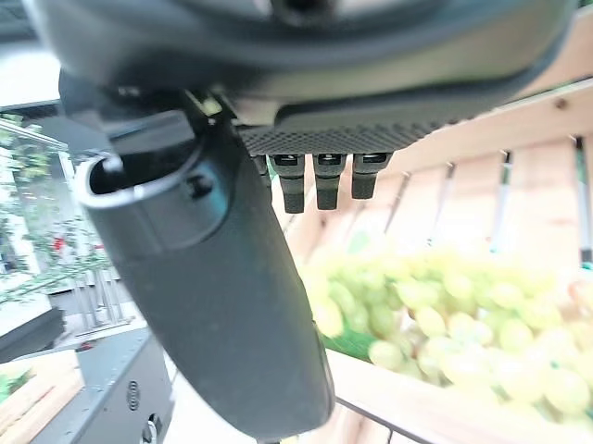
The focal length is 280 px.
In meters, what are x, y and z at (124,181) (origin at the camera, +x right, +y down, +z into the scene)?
(-0.033, -0.009, 0.055)

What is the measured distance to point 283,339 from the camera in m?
0.070

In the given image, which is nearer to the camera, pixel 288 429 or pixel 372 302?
pixel 288 429

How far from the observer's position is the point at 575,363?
93 mm

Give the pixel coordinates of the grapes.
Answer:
(463, 333)

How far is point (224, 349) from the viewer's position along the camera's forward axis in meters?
0.066

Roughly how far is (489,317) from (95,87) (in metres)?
0.159

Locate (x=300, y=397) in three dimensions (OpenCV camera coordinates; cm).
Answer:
(0.2, 4.8, 7.9)

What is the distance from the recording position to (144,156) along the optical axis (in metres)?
0.051

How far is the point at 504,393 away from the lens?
97 mm

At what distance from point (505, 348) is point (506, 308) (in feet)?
0.099

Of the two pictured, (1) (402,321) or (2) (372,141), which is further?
(1) (402,321)

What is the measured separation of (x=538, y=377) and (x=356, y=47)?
0.400 feet

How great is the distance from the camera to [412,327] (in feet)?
0.474

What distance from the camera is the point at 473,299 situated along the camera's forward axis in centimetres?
13.6

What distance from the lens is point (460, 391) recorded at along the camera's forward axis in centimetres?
10.3

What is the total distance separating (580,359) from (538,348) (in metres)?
0.012
